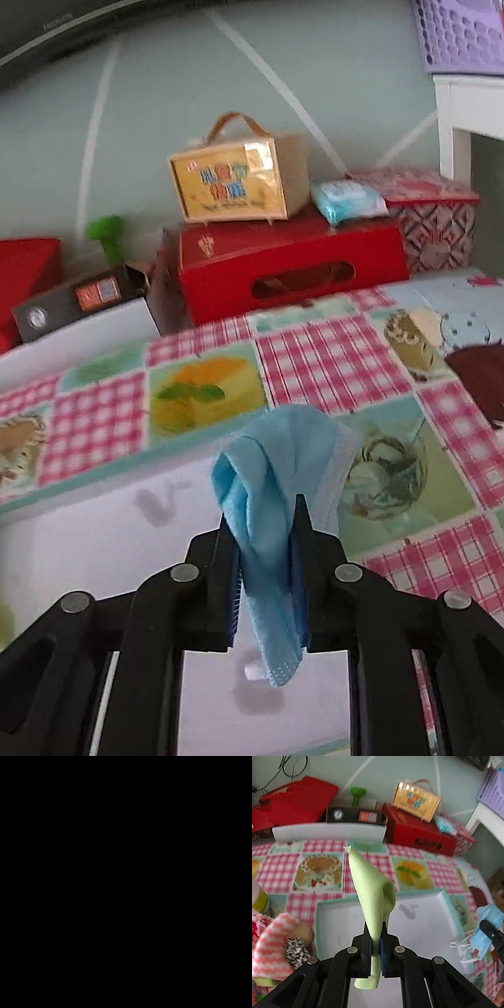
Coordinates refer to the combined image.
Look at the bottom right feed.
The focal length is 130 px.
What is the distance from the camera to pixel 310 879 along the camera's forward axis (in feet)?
0.854

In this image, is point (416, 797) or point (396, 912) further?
point (416, 797)

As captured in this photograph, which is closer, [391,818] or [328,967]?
[328,967]

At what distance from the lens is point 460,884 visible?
0.371 metres

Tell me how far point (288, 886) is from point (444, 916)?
0.375 m

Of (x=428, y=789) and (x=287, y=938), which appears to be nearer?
(x=287, y=938)

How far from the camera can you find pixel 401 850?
387mm

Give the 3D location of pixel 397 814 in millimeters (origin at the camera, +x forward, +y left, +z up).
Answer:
(488, -85, 288)

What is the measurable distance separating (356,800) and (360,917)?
55.6 cm

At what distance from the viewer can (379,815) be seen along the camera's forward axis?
1.248ft

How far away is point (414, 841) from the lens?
1.571 ft

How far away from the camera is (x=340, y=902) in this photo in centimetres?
22.2

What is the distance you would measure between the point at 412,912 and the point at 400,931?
54 millimetres

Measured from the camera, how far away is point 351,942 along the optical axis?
0.200 metres

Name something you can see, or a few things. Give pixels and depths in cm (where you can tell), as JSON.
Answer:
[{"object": "checked tablecloth", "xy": [324, 876], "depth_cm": 27.2}, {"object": "pink striped sock", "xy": [267, 943]}, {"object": "white tray", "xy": [442, 895], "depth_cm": 29.4}, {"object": "light green foam cloth", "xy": [371, 882], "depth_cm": 9.0}, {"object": "black box", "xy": [355, 816], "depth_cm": 35.9}, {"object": "yellow carry box", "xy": [415, 801], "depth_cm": 46.8}]

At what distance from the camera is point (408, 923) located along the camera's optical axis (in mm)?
247

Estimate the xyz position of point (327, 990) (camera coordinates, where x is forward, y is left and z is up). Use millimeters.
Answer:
(37, 21, -46)

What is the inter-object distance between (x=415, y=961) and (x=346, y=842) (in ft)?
1.146
